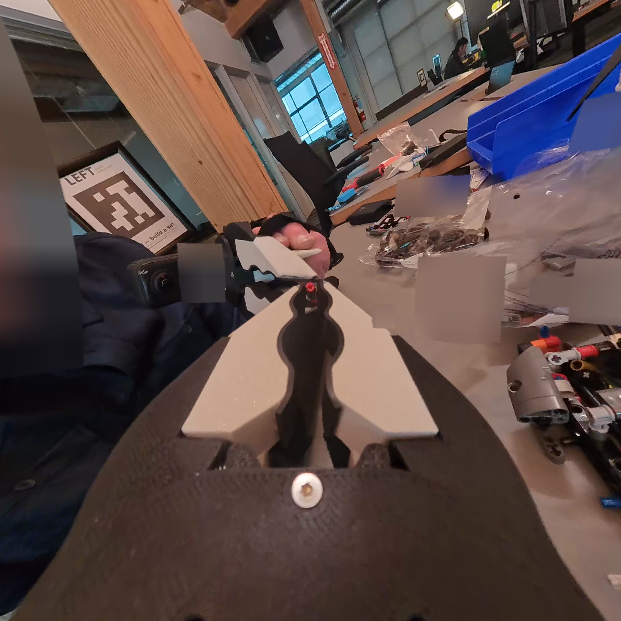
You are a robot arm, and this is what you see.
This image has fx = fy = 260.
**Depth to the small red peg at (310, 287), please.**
0.138 meters

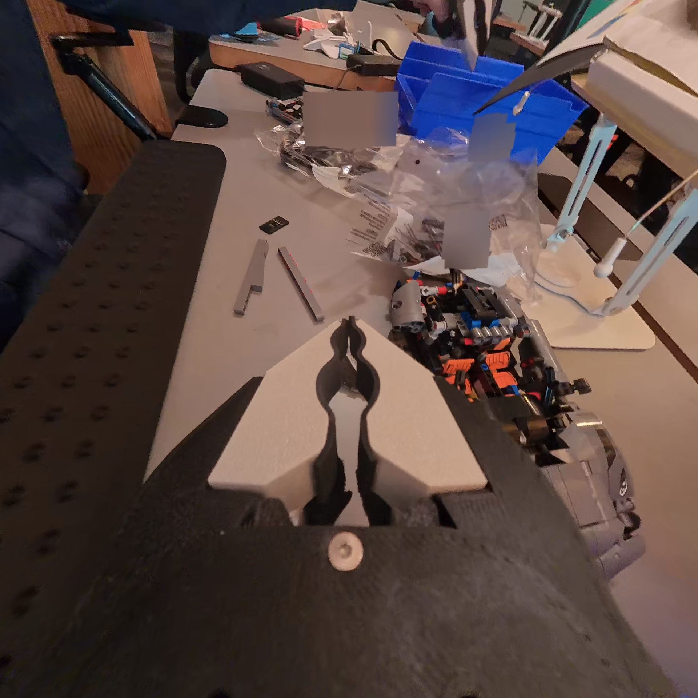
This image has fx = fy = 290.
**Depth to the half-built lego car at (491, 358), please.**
0.238 meters

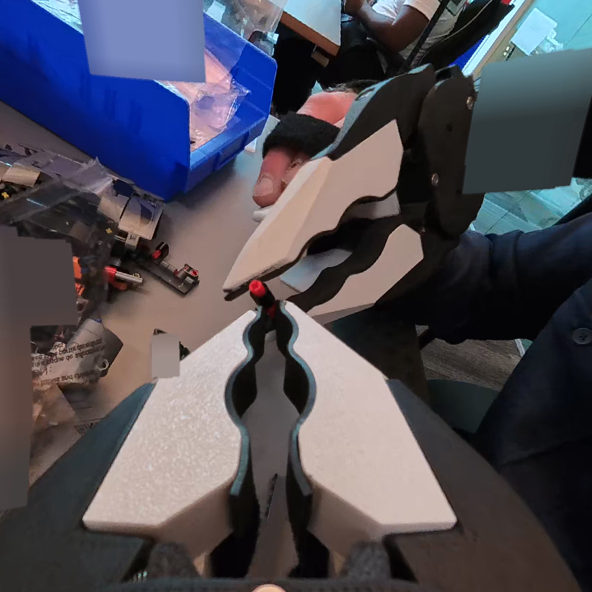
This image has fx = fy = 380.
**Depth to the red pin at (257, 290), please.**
0.143 meters

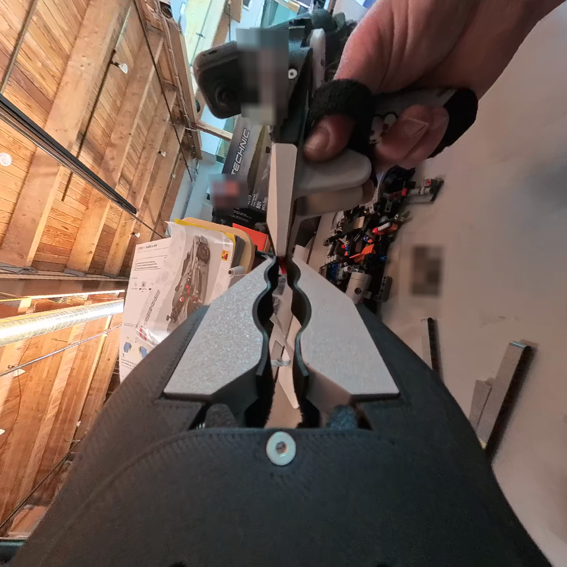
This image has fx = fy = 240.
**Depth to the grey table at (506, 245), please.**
0.171 meters

